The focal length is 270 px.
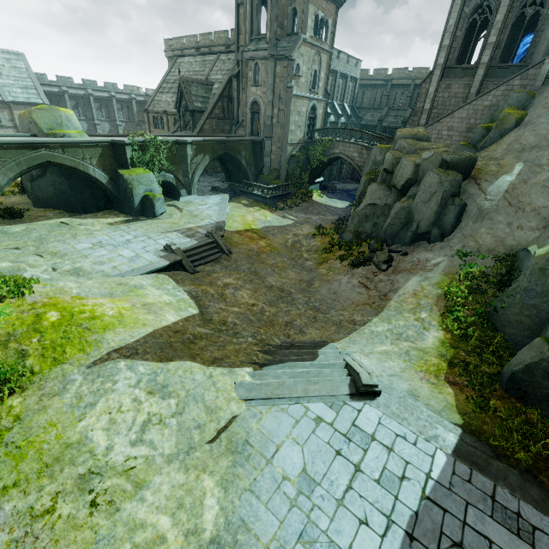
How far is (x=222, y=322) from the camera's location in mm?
11961

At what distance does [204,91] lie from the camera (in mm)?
32844

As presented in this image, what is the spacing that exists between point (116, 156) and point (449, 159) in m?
21.3

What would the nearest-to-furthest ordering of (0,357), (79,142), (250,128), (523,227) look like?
1. (0,357)
2. (523,227)
3. (79,142)
4. (250,128)

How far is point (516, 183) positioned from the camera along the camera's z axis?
15148 mm

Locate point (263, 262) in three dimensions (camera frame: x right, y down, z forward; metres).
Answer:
(-0.69, -0.74, 17.55)

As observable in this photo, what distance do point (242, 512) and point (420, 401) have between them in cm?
635

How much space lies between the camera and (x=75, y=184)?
1922cm

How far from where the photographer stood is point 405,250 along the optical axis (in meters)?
16.2

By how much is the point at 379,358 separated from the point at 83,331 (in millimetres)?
10366

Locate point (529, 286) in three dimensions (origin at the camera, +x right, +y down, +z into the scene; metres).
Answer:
(9.54, 0.43, 10.27)

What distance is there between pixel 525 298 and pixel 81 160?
2490cm

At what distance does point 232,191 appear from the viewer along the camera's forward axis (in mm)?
30094

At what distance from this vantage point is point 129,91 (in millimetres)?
53719

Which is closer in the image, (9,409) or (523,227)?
(9,409)

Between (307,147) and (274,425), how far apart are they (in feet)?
104

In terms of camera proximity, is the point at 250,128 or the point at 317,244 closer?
the point at 317,244

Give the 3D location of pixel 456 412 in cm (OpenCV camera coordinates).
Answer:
(554, 418, 834)

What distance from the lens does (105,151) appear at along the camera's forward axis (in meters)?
19.0

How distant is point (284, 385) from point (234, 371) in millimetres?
1658

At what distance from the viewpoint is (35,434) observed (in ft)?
19.7

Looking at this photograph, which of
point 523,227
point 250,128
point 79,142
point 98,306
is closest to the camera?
point 98,306

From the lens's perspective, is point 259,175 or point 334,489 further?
point 259,175
